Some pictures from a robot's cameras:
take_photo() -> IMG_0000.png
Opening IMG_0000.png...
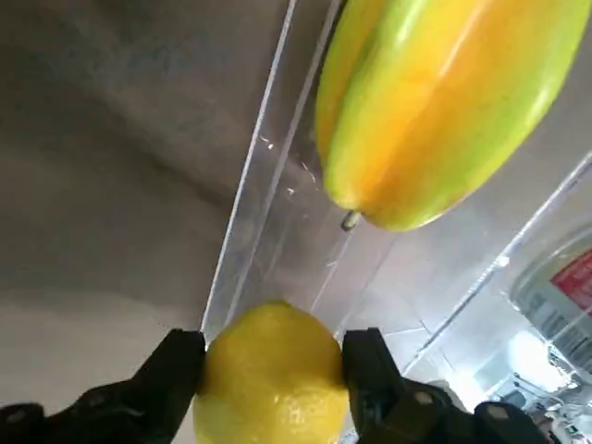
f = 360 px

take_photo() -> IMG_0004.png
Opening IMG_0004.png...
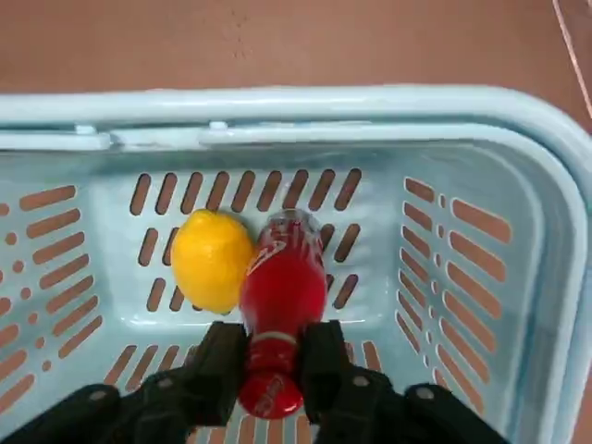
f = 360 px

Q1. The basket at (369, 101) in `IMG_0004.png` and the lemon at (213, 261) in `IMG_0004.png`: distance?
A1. Roughly 7.2 inches

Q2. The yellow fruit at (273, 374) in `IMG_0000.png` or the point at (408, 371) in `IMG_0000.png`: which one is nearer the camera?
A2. The yellow fruit at (273, 374) in `IMG_0000.png`

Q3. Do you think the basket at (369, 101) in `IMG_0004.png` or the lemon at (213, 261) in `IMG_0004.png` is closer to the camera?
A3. The basket

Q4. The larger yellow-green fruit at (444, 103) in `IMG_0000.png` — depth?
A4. Roughly 3.9 inches

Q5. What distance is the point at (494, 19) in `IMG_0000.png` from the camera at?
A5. Roughly 3.5 inches

